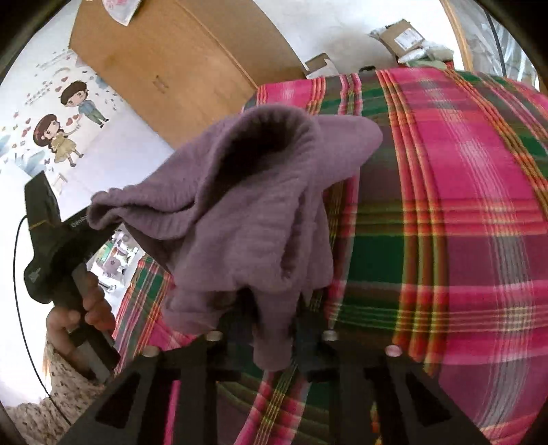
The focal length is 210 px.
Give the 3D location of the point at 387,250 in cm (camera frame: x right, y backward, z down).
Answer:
(7.3, -11.9, 0.7)

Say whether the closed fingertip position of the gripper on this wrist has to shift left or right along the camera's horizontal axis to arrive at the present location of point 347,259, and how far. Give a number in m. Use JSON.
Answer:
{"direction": "right", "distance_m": 0.049}

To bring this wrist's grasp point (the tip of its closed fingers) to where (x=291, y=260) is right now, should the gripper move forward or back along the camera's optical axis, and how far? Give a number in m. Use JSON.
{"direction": "back", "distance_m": 0.041}

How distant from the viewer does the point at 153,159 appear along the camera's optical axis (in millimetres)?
1126

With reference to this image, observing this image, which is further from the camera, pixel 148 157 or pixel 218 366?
pixel 148 157

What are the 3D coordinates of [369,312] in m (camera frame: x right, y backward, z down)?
(0.055, -0.106, 0.042)

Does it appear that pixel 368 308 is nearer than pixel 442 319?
No

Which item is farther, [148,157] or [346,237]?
[148,157]

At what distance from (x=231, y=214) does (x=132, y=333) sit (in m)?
0.286

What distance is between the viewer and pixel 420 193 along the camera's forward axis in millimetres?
123

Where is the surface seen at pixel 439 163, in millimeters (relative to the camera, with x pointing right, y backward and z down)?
(136, -122, -62)

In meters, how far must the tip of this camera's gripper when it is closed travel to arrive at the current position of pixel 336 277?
0.042

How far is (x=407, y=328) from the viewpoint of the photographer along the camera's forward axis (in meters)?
0.088

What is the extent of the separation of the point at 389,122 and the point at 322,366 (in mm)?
239

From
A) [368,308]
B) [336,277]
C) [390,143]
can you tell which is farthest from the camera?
[390,143]

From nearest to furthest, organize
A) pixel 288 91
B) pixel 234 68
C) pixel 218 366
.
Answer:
pixel 218 366 → pixel 288 91 → pixel 234 68

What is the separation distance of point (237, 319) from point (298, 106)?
387 mm

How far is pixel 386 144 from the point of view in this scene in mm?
166

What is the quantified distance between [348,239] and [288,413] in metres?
0.122

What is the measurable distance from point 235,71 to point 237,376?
0.897 m

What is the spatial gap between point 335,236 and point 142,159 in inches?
53.34

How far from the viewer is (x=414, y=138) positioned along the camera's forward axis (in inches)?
5.88

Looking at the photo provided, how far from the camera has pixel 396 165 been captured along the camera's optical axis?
0.484 feet

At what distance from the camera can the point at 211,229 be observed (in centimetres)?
8.8

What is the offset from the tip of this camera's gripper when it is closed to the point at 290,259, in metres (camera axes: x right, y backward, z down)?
(0.007, 0.041, -0.028)

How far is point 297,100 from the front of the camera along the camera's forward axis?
0.349m

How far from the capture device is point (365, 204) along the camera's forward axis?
148 millimetres
